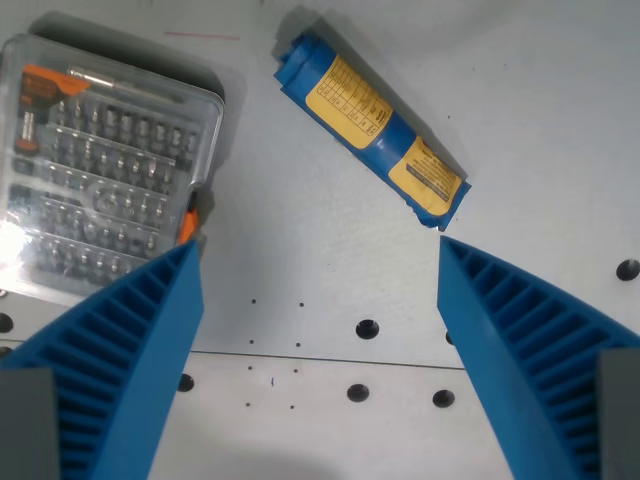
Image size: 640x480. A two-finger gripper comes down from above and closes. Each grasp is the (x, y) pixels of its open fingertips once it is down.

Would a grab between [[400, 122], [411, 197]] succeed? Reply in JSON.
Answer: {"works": false, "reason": "too_narrow"}

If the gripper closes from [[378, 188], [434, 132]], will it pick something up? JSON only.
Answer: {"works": true}

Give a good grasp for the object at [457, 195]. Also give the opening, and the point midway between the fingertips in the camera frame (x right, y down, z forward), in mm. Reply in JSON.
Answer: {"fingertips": [[342, 164], [409, 95]], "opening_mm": 61, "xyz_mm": [34, -75, 394]}

